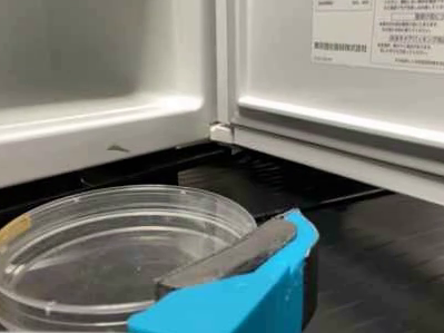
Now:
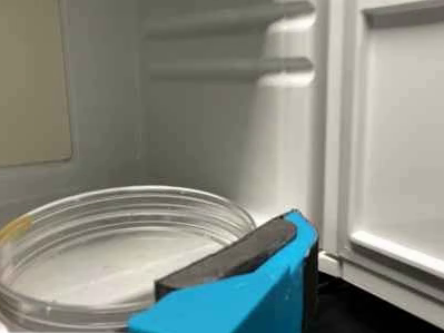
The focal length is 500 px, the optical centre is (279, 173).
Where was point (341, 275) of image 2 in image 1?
[233, 140]
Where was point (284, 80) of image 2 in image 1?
out of view
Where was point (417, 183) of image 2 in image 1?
[288, 43]
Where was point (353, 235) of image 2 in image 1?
[240, 100]
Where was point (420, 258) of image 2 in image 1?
[290, 108]
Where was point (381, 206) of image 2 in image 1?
[262, 70]
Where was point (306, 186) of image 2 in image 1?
[200, 61]
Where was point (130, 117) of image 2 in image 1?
[30, 9]
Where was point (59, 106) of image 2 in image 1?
out of view
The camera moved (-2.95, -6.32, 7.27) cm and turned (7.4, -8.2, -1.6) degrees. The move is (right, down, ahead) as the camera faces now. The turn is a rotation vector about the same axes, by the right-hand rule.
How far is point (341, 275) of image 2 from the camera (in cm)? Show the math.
In image 1: (233, 140)
Lens distortion: small
Without the rotation = (233, 140) rotated by (-7.4, 8.2, 1.6) degrees = (305, 205)
Parallax in y = 205 − 275 = -70 px
Pixels from centre = 205 − 173 = 32 px
Depth = (focal length × move down − pixels from centre × move ahead) ÷ parallax = (500 × (-6.32) − 32 × 7.27) ÷ (-70) = (-3160 − 232.64) ÷ (-70) = -3392.64 ÷ (-70) = 48.5 cm
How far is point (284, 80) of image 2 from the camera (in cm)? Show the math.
In image 1: out of view, so can't triangulate
Estimated depth ≈ 48.6 cm
